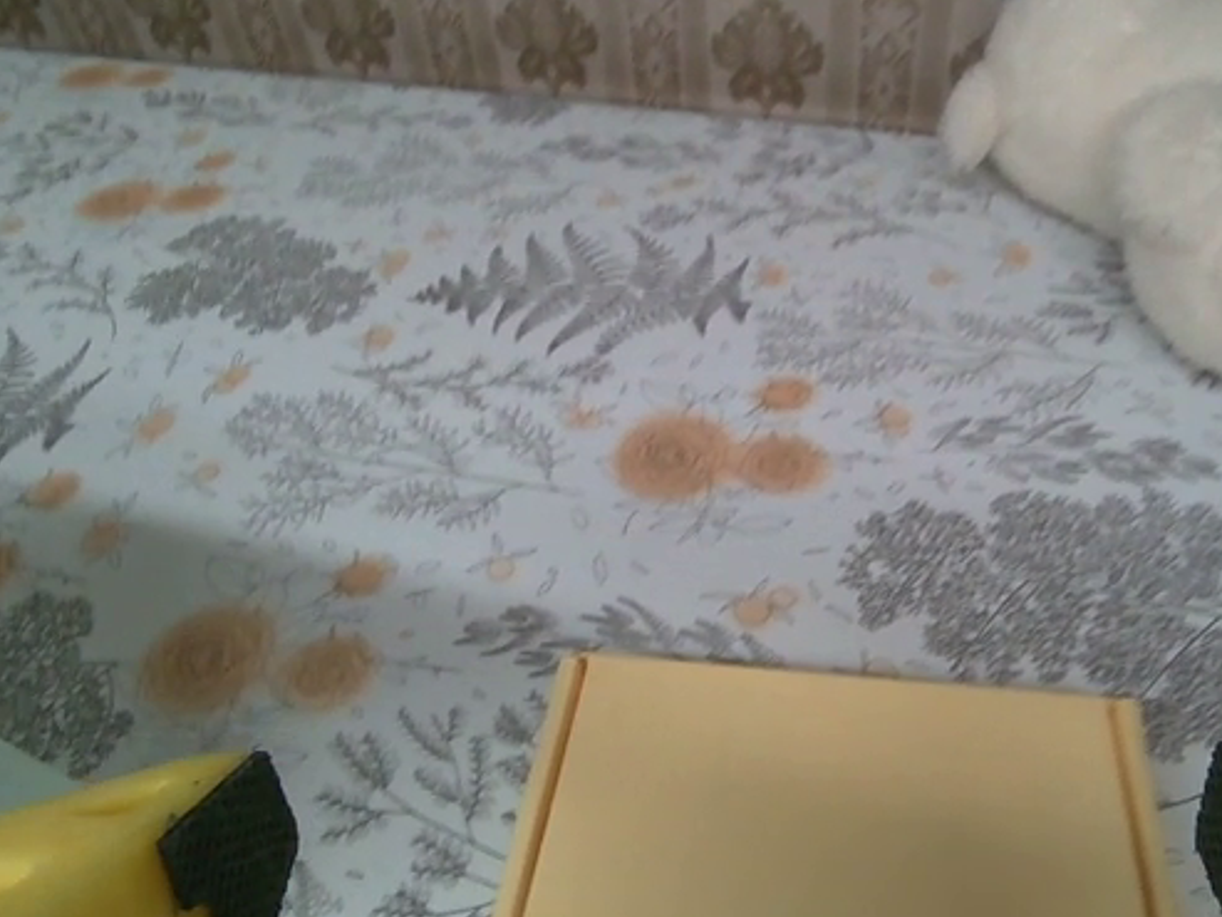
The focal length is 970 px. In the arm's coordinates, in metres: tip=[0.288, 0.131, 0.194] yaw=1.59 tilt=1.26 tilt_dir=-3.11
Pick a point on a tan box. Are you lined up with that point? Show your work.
Tan box: at (754, 843)
Spot straight below the gripper: below the picture
Gap right in the picture ≈ -0.003 m
Gap up in the picture ≈ 0.055 m
Picture right, in the arm's axes = (cos(yaw), sin(yaw)) = (cos(1.59), sin(1.59)) = (-0.019, 1.000)
Picture up, in the arm's axes = (-sin(yaw), cos(yaw)) = (-1.000, -0.019)
Move = gap right × picture right + gap up × picture up = -0.003 × (-0.019, 1.000) + 0.055 × (-1.000, -0.019) = (-0.055, -0.004) m
New position = tip + move = (0.288, 0.131) + (-0.055, -0.004) = (0.233, 0.127) m
Length of the move = √((-0.055)² + (-0.004)²) = 0.055 m
Lined up (within 0.02 m)? 0.055 ≥ 0.02, so no
